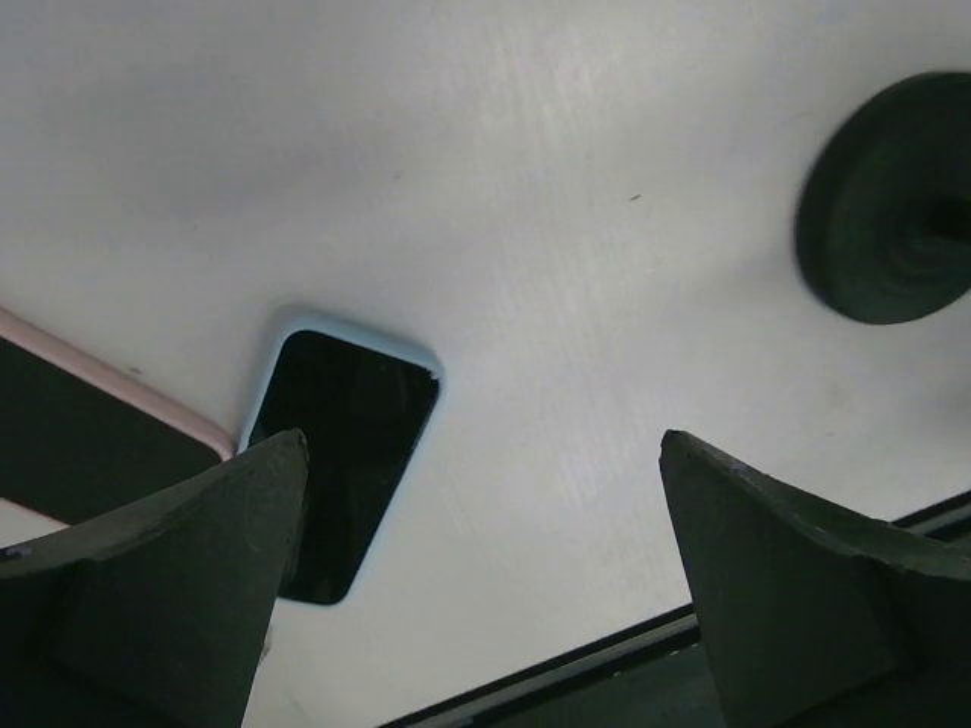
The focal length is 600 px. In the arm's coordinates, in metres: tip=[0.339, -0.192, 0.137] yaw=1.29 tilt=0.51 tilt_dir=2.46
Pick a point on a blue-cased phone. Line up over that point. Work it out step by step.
Blue-cased phone: at (351, 440)
Where the gripper would land: (426, 300)
Error right in the picture ≈ -0.037 m
Error up in the picture ≈ -0.063 m
Picture right, in the arm's axes = (cos(yaw), sin(yaw)) = (cos(1.29), sin(1.29)) = (0.277, 0.961)
Picture up, in the arm's axes = (-sin(yaw), cos(yaw)) = (-0.961, 0.277)
Move = error right × picture right + error up × picture up = -0.037 × (0.277, 0.961) + (-0.063) × (-0.961, 0.277) = (0.050, -0.053) m
Target = tip + move = (0.339, -0.192) + (0.050, -0.053) = (0.389, -0.245) m
Distance to move = √(0.050² + (-0.053)²) = 0.073 m
Lined up before moving (within 0.02 m)? 0.073 ≥ 0.02, so no
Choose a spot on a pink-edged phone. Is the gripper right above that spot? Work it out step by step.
Pink-edged phone: at (91, 433)
Where the gripper would land: (426, 300)
Error right in the picture ≈ -0.143 m
Error up in the picture ≈ -0.048 m
Picture right, in the arm's axes = (cos(yaw), sin(yaw)) = (cos(1.29), sin(1.29)) = (0.277, 0.961)
Picture up, in the arm's axes = (-sin(yaw), cos(yaw)) = (-0.961, 0.277)
Move = error right × picture right + error up × picture up = -0.143 × (0.277, 0.961) + (-0.048) × (-0.961, 0.277) = (0.007, -0.151) m
Target = tip + move = (0.339, -0.192) + (0.007, -0.151) = (0.346, -0.343) m
Distance to move = √(0.007² + (-0.151)²) = 0.151 m
Lined up (within 0.02 m)? 0.151 ≥ 0.02, so no
